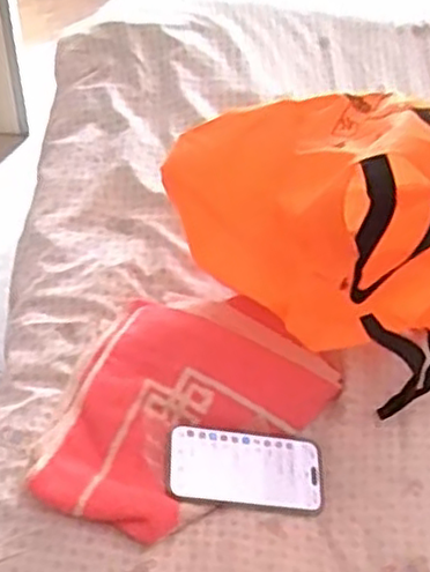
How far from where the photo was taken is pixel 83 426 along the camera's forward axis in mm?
780

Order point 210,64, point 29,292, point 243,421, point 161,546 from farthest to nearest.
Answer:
point 210,64, point 29,292, point 243,421, point 161,546

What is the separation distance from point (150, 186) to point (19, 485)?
42.4cm

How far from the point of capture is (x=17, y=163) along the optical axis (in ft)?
5.785

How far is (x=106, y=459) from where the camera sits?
759 millimetres

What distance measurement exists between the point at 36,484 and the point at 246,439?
21.9 centimetres

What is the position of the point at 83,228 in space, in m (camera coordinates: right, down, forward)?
(-0.162, -0.071, 0.959)

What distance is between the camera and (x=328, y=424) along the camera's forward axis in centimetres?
83.4

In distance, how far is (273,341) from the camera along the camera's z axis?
2.796 ft

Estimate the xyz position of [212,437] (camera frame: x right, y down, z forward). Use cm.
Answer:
(-0.3, 15.5, 79.9)

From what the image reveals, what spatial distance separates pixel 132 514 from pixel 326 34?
763 mm

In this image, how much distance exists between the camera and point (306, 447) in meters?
0.826

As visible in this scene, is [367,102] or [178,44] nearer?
[367,102]

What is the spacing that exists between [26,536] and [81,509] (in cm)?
6.2

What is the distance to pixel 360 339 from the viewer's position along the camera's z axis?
0.756 meters

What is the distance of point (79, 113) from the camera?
1.080 metres

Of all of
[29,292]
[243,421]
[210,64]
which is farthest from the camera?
[210,64]

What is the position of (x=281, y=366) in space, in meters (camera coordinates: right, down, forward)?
(0.071, 0.087, 0.844)

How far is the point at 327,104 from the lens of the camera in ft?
2.611

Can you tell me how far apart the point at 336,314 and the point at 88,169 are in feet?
1.391

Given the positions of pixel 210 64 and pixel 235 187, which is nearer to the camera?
pixel 235 187

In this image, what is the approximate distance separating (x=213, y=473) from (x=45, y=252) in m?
0.340

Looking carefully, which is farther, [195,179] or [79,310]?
[79,310]
